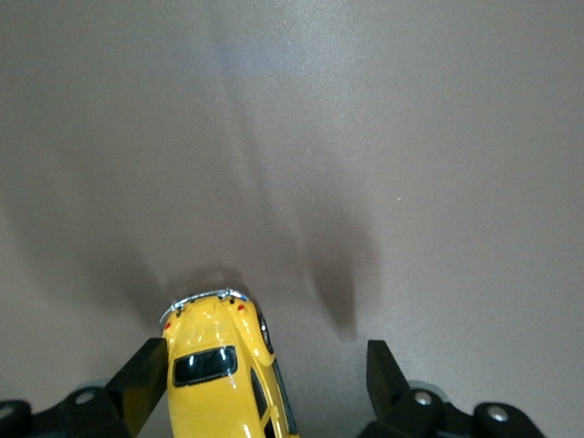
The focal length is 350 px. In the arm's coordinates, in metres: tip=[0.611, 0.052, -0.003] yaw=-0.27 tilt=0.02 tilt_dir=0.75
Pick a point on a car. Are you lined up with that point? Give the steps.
Car: pixel (214, 366)
Where the gripper would land: (271, 348)
Gap right in the image ≈ -0.020 m
Gap up in the image ≈ 0.007 m (measured in the arm's xy plane; from this camera angle, the point appears below the landing spot)
Image right, in the arm's axes = (cos(yaw), sin(yaw)) = (cos(-0.27), sin(-0.27)) = (0.964, -0.267)
Image up, in the arm's axes = (-sin(yaw), cos(yaw)) = (0.267, 0.964)
Move = gap right × image right + gap up × image up = -0.020 × (0.964, -0.267) + 0.007 × (0.267, 0.964) = (-0.017, 0.012) m
Goal = tip + move = (0.611, 0.052) + (-0.017, 0.012) = (0.594, 0.064) m
Length of the move = √((-0.017)² + 0.012²) = 0.021 m
Lined up (within 0.02 m)? 0.021 ≥ 0.02, so no
